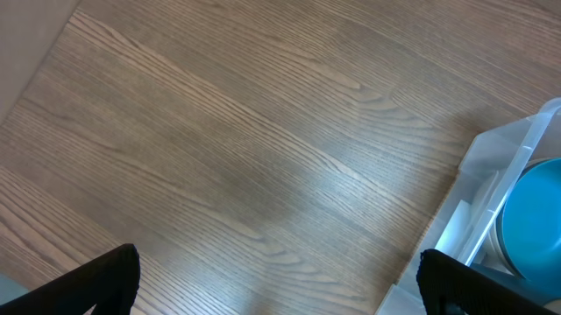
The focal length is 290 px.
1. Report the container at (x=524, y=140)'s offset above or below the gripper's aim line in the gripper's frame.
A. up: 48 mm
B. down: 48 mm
B. down: 48 mm
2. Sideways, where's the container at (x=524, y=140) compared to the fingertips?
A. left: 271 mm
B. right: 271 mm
B. right: 271 mm
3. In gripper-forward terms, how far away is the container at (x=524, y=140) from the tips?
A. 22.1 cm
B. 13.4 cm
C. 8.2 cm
A. 22.1 cm
